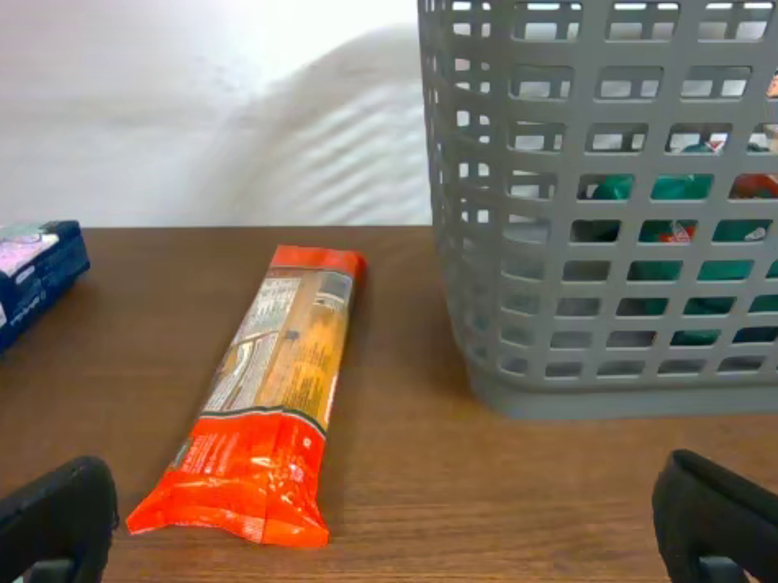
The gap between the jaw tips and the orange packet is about 195 millimetres.
